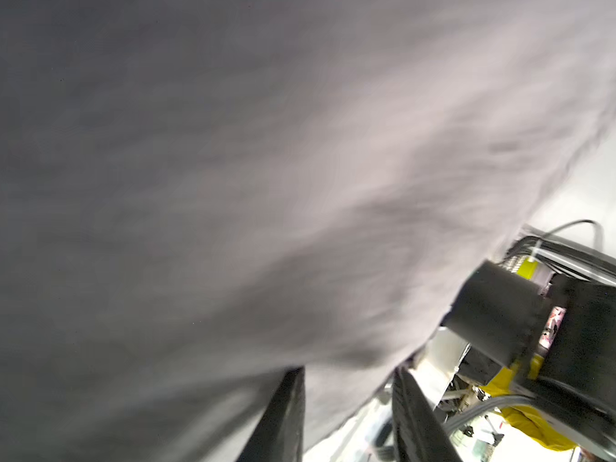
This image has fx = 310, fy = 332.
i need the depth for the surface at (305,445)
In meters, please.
0.144
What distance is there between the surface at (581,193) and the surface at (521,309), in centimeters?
33.9
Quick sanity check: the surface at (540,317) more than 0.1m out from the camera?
Yep
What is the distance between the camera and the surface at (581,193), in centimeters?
39.2
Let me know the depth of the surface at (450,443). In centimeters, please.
6.3
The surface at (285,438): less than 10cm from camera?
Yep
